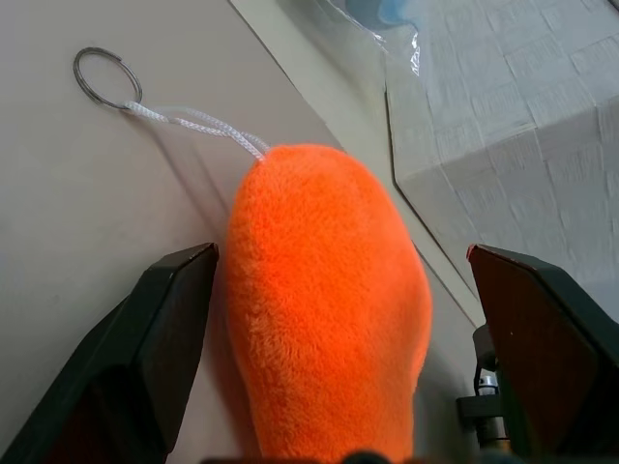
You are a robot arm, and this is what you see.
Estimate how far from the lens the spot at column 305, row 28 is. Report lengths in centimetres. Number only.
22.1
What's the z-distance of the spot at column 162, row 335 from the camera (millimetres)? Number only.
66
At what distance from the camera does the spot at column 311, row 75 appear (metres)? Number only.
0.211
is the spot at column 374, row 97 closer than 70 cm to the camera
yes
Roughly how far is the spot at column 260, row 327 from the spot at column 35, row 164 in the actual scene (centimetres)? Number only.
6.1
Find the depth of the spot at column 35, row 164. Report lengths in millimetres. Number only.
83
